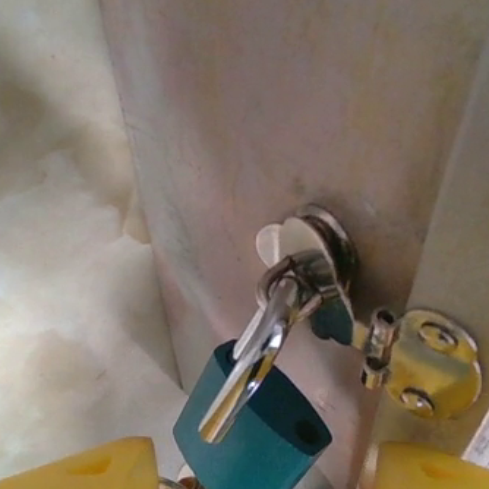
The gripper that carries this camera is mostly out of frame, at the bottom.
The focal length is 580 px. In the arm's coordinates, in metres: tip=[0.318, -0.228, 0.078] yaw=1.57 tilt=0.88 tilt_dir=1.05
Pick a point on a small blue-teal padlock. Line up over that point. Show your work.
Small blue-teal padlock: at (254, 438)
Going straight down, the gripper lands at: (227, 433)
Gap right in the image ≈ 0.003 m
Gap up in the image ≈ -0.002 m
Image right, in the arm's axes = (cos(yaw), sin(yaw)) = (cos(1.57), sin(1.57)) = (0.001, 1.000)
Image up, in the arm's axes = (-sin(yaw), cos(yaw)) = (-1.000, 0.001)
Move = gap right × image right + gap up × image up = 0.003 × (0.001, 1.000) + (-0.002) × (-1.000, 0.001) = (0.002, 0.003) m
New position = tip + move = (0.318, -0.228) + (0.002, 0.003) = (0.320, -0.225) m
Distance to move = √(0.002² + 0.003²) = 0.004 m
Lined up to begin with (within 0.02 m)? 0.004 < 0.02, so yes
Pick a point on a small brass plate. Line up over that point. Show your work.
Small brass plate: at (429, 360)
Going straight down, the gripper lands at: (227, 433)
Gap right in the image ≈ 0.018 m
Gap up in the image ≈ 0.026 m
Image right, in the arm's axes = (cos(yaw), sin(yaw)) = (cos(1.57), sin(1.57)) = (0.001, 1.000)
Image up, in the arm's axes = (-sin(yaw), cos(yaw)) = (-1.000, 0.001)
Move = gap right × image right + gap up × image up = 0.018 × (0.001, 1.000) + 0.026 × (-1.000, 0.001) = (-0.026, 0.018) m
New position = tip + move = (0.318, -0.228) + (-0.026, 0.018) = (0.292, -0.210) m
Distance to move = √((-0.026)² + 0.018²) = 0.032 m
Lined up to begin with (within 0.02 m)? 0.032 ≥ 0.02, so no
